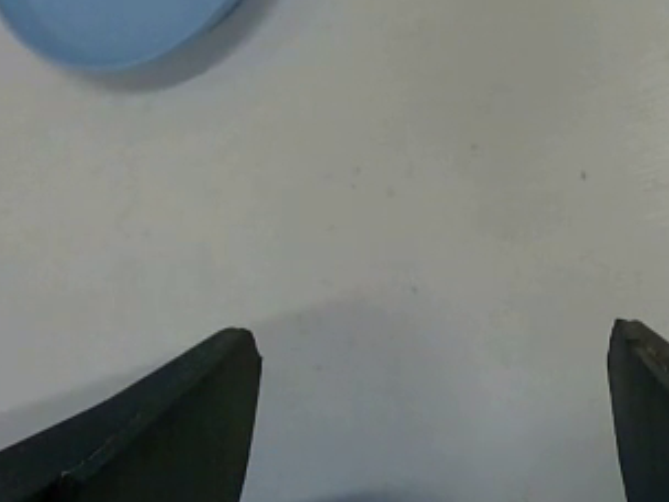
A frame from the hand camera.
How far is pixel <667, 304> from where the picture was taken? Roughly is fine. Approximately 31 centimetres.
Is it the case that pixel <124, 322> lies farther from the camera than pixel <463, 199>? Yes.
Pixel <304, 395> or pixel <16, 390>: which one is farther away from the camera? Pixel <16, 390>.
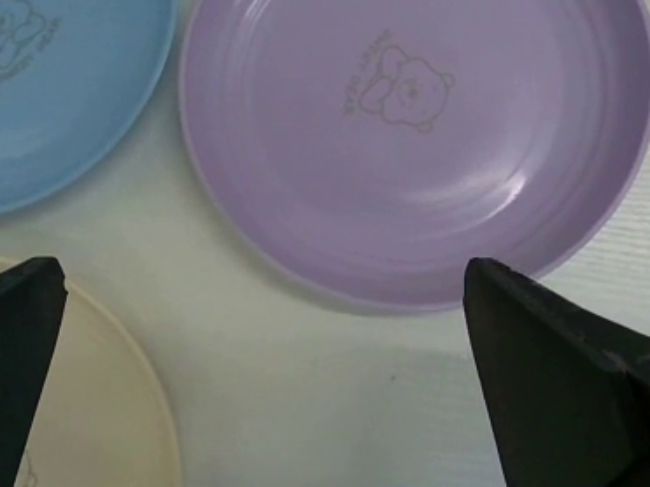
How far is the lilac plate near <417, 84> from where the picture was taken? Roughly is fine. Approximately 31 centimetres.
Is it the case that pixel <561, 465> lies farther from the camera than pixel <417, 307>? No.
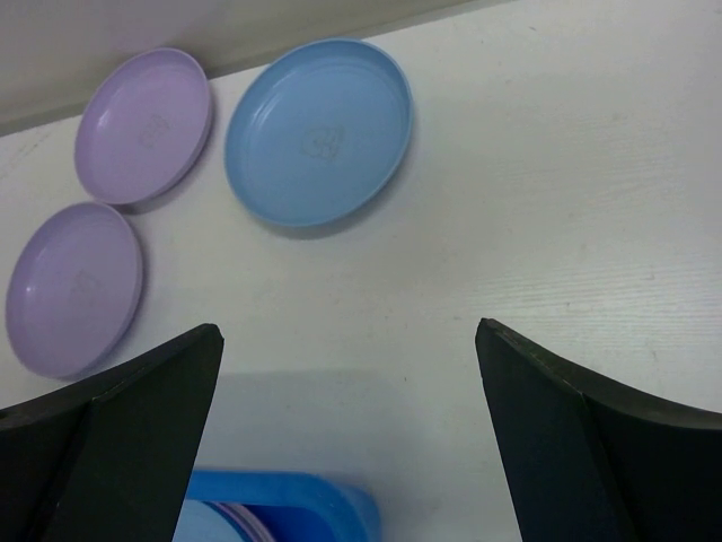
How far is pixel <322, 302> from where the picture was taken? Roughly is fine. Approximately 41 centimetres.
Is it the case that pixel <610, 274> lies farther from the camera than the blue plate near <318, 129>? No.
